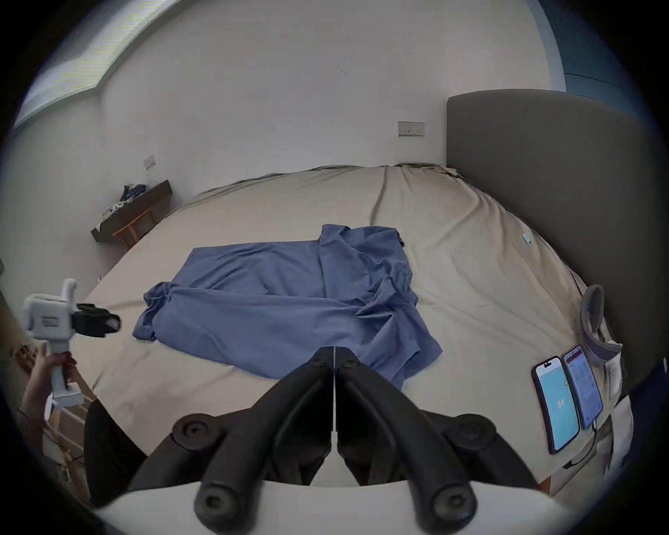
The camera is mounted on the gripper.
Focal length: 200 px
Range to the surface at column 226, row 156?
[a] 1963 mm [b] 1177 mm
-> [b] 1177 mm
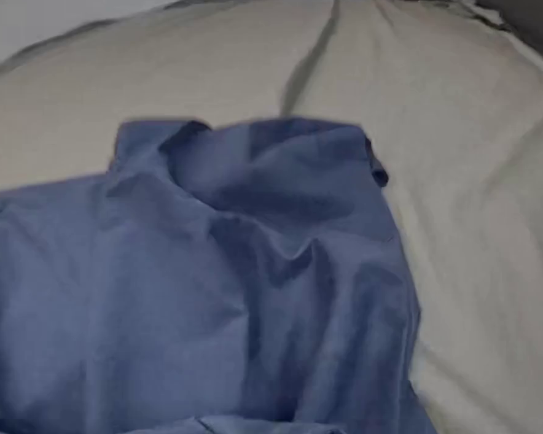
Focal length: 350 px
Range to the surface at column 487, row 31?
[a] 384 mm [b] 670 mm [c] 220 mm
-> [b] 670 mm
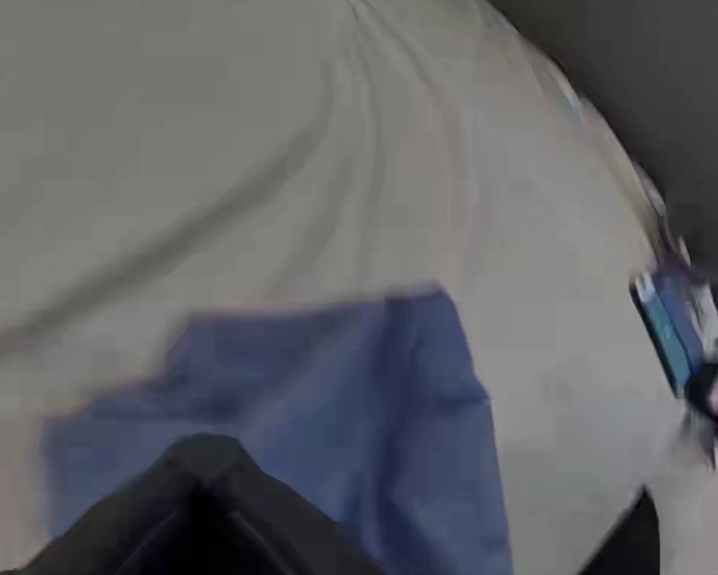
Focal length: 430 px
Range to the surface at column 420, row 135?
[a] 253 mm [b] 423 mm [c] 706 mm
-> [b] 423 mm
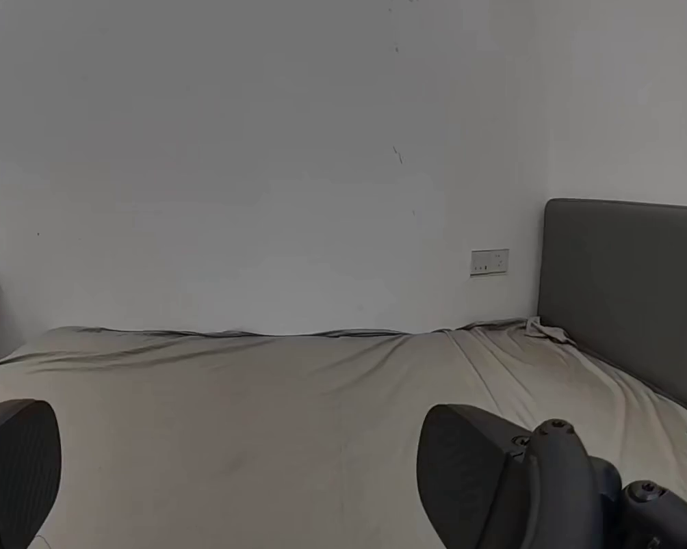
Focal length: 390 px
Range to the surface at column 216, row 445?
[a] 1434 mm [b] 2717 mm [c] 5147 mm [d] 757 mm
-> [d] 757 mm
